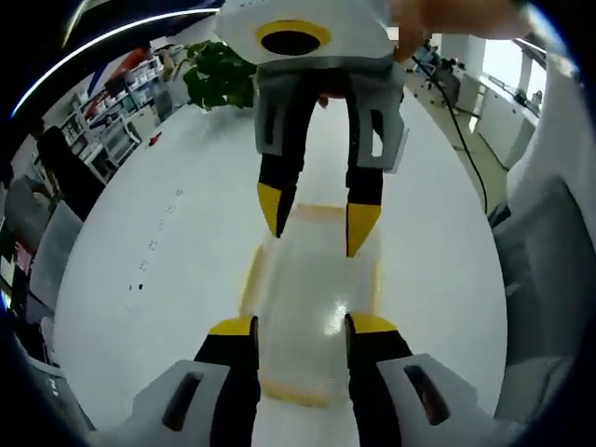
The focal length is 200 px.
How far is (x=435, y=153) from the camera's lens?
0.342 metres

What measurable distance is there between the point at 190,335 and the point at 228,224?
17.8 centimetres

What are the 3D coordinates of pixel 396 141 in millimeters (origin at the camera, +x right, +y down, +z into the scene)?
(53, -47, 96)

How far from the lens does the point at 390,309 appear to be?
19.8 cm

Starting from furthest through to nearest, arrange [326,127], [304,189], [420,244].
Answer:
[326,127] → [304,189] → [420,244]

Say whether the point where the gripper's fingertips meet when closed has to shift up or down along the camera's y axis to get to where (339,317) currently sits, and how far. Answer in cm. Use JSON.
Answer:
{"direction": "down", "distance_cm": 5.3}

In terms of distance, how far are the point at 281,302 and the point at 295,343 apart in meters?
0.052

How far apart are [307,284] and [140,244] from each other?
34.2 centimetres

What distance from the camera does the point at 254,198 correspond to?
31.8cm

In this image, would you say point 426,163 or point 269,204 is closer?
point 269,204

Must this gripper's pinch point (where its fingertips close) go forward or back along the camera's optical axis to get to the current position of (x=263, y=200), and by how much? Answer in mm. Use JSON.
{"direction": "forward", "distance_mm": 23}

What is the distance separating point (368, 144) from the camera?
0.333 feet

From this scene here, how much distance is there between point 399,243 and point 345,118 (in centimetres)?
36.1

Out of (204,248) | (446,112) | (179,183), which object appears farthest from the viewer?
(446,112)

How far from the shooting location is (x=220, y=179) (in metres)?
0.362

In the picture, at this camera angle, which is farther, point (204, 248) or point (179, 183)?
point (179, 183)

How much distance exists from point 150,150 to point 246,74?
19.27 inches

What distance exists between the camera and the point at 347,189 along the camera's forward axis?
12.04 inches

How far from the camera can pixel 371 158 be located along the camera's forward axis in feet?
0.342

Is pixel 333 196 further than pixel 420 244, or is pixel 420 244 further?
pixel 333 196

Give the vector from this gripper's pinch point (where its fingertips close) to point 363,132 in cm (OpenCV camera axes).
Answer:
(3.7, -10.3, -2.5)

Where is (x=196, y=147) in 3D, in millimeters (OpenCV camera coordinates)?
(-299, -218, 467)

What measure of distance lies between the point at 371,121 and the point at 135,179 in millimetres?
688

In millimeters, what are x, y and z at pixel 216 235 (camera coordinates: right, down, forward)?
(-133, 16, 286)

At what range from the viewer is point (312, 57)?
79 millimetres

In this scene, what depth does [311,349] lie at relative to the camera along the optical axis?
0.185m

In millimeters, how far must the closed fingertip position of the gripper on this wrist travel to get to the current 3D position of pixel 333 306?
103
